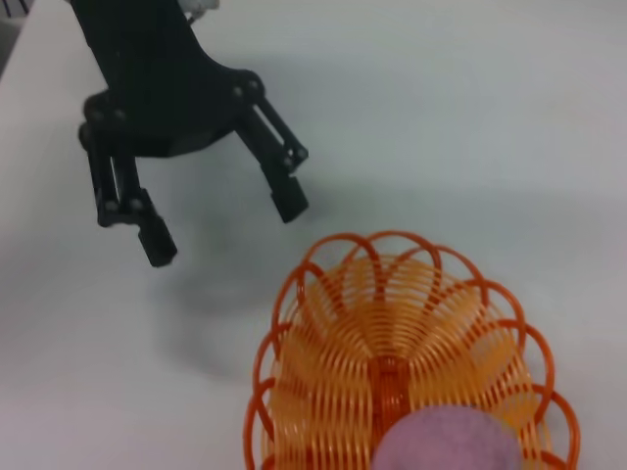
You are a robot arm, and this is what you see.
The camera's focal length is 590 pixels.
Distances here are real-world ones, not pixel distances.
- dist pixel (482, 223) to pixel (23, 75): 32.0 centimeters
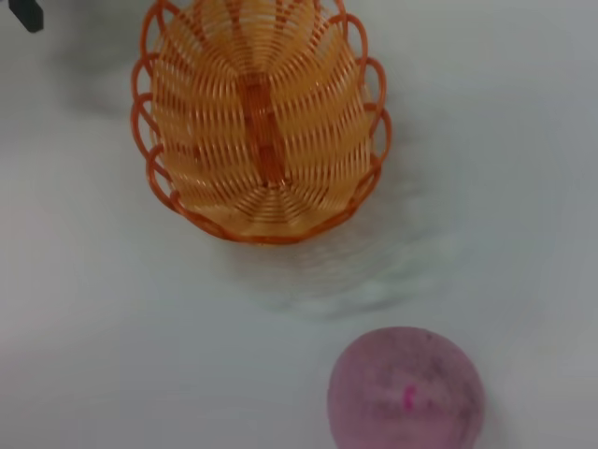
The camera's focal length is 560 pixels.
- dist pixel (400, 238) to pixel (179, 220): 11.6 centimeters
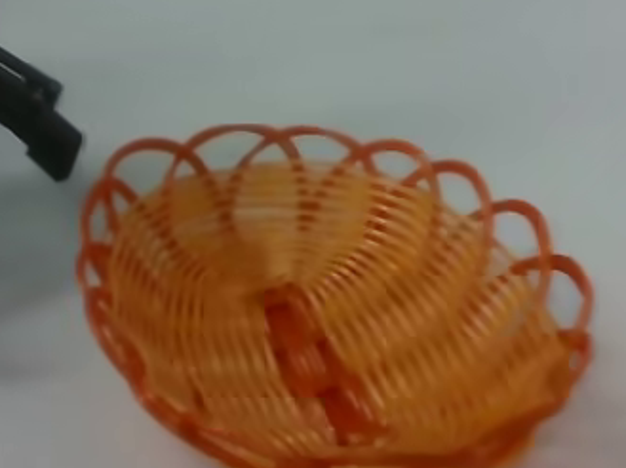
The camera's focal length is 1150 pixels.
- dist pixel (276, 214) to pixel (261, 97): 14.0 centimeters
